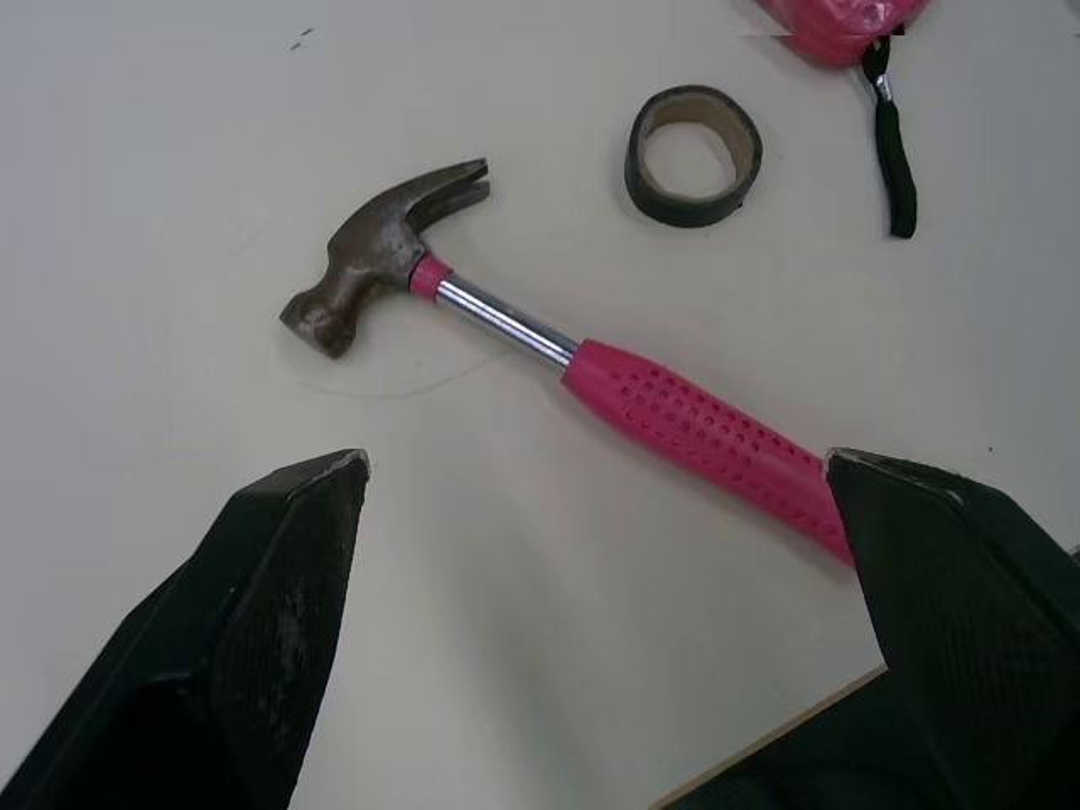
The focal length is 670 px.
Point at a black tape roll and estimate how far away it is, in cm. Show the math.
Pixel: (680, 105)
Edges: (679, 227), (709, 88)
Span in pixels = √((709 - 679)² + (227 - 88)²) = 142 px
Physical span ≈ 4.6 cm
Distance = focal length × physical span / span in pixels = 670 × 4.6 / 142 = 21.7 cm
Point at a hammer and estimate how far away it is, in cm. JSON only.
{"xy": [665, 412], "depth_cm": 18.3}
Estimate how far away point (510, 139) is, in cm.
21.5
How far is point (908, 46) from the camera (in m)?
0.220
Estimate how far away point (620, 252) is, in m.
0.207
